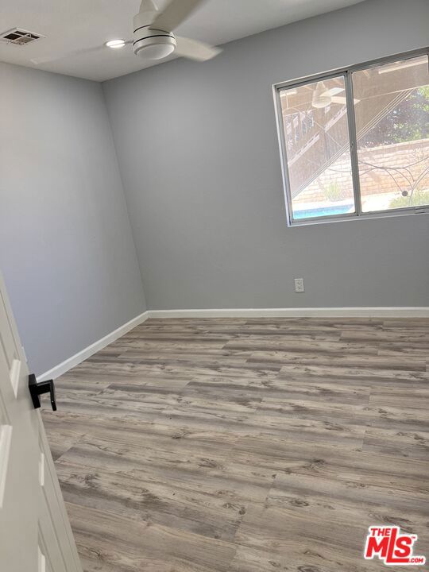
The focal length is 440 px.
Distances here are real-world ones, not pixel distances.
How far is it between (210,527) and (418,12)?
3.59 m

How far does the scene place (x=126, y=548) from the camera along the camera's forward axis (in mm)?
1789

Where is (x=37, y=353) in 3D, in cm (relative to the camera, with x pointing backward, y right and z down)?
(-352, -140, 54)

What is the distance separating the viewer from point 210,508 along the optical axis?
1.94 meters

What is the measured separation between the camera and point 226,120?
3982mm

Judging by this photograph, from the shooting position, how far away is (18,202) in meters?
3.41

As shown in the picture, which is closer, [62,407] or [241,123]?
[62,407]

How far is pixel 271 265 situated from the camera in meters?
4.18

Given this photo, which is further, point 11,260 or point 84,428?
point 11,260

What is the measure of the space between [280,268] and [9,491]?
11.6ft

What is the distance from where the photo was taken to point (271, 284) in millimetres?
4238

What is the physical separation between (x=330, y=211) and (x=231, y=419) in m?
2.16

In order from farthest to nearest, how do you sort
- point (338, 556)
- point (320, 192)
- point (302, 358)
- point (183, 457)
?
point (320, 192) > point (302, 358) > point (183, 457) > point (338, 556)

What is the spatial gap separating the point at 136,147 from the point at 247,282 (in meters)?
1.74

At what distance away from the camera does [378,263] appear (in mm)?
3764

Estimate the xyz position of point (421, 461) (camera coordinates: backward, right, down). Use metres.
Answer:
(-2.03, 0.95, 0.81)

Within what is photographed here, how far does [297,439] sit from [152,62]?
3406mm

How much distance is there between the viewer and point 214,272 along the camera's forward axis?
4453 millimetres

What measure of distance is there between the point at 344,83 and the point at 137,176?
83.6 inches

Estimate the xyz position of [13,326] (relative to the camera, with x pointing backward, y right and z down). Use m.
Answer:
(-1.09, -0.49, 0.10)

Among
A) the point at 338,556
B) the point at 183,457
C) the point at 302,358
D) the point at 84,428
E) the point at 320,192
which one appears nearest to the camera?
the point at 338,556

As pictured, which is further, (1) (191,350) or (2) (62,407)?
(1) (191,350)

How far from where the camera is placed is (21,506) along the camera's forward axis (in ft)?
2.78
